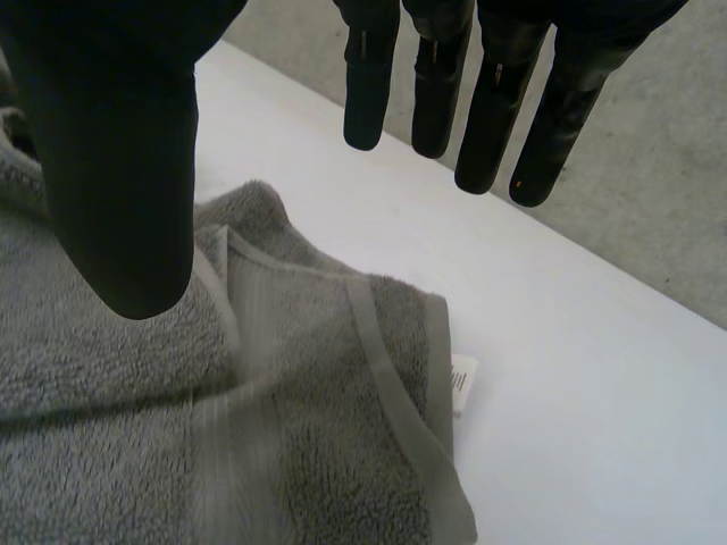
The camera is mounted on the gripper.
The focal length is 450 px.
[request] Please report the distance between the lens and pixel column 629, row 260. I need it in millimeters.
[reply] 593mm.
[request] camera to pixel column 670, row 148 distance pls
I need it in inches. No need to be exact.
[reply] 21in.
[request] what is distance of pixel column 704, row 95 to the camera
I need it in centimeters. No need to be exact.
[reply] 51cm.
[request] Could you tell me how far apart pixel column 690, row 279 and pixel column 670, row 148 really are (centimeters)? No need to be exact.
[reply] 17cm.
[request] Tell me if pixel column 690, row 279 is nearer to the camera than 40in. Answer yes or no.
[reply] Yes.
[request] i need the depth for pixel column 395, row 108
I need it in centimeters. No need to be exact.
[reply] 71cm.
